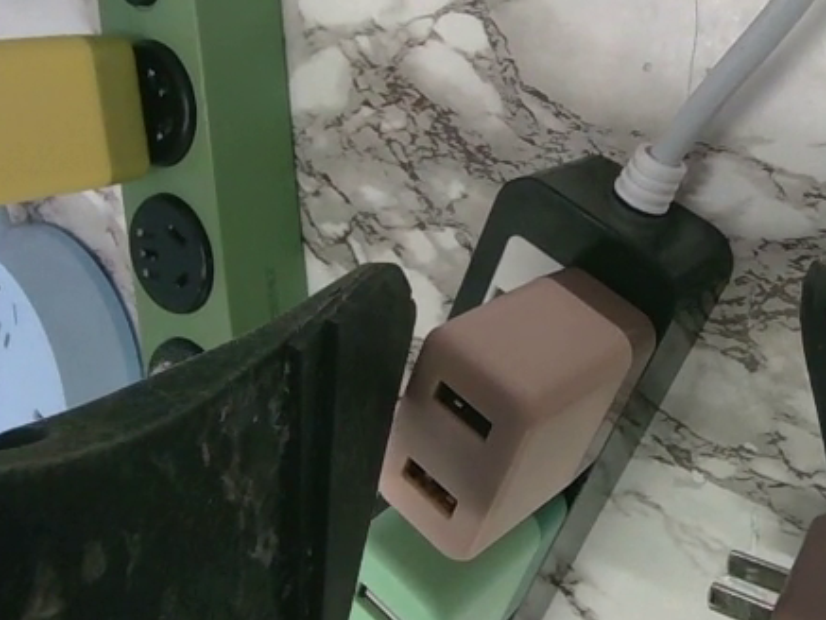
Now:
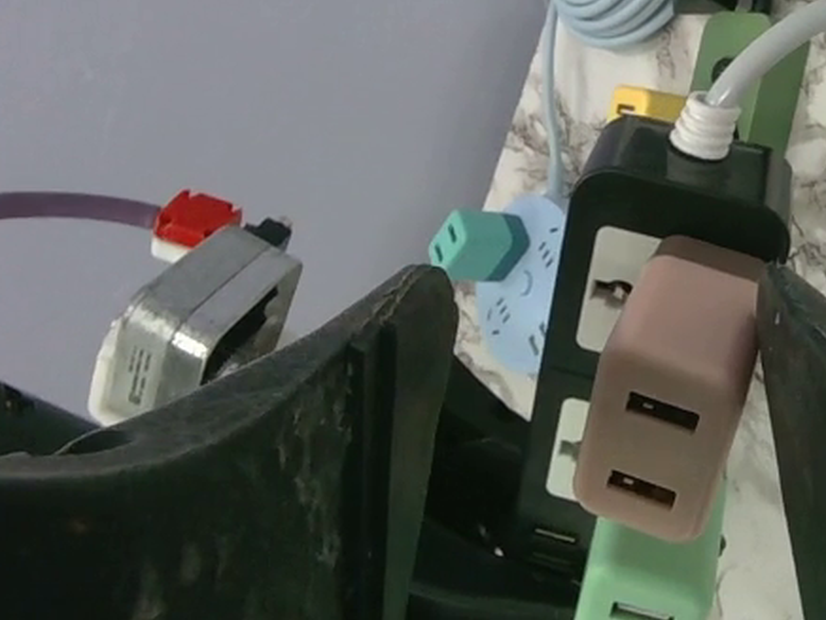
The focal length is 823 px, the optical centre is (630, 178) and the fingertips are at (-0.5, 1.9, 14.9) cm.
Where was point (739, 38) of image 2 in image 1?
out of view
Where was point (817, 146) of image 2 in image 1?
[328, 61]
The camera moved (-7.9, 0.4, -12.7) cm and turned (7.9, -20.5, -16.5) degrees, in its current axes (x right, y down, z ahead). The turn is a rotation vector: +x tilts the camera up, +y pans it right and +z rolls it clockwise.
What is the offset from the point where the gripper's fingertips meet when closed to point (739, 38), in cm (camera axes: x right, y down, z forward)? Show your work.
Same point in image 1: out of view, so can't triangulate
Estimated depth ≈ 39.3 cm
Right of the camera = (x − centre x) × depth / focal length = (739 − 630) × 39.3 / 823 = 5.2 cm
Down from the camera = (y − centre y) × depth / focal length = (38 − 178) × 39.3 / 823 = -6.7 cm
From the fingertips = (right, down, depth) − fingertips = (5.2, -6.7, 39.3) − (-0.5, 1.9, 14.9) = (5.7, -8.6, 24.4) cm
Would the fingertips close on that exact spot? no
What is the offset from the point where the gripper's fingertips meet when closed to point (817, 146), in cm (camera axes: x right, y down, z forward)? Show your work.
Same point in image 1: (328, 61)
Lens distortion: small
Corrected for the turn = (328, 61) rotated by (-7.9, 20.5, 16.5) degrees = (660, 144)
Parallax in x = 660 − 817 = -157 px
Pixels from centre = 660 − 630 = 30 px
Depth = (focal length × move right − pixels from centre × move ahead) / parallax = (823 × (-7.9) − 30 × (-12.7)) / (-157) = (-6501.7 − (-381)) / (-157) = -6120.7 / (-157) = 39.0 cm
Right of the camera = (x − centre x) × depth / focal length = (817 − 630) × 39.0 / 823 = 8.9 cm
Down from the camera = (y − centre y) × depth / focal length = (146 − 178) × 39.0 / 823 = -1.5 cm
From the fingertips = (right, down, depth) − fingertips = (8.9, -1.5, 39.0) − (-0.5, 1.9, 14.9) = (9.4, -3.4, 24.1) cm
Would the fingertips close on that exact spot? no
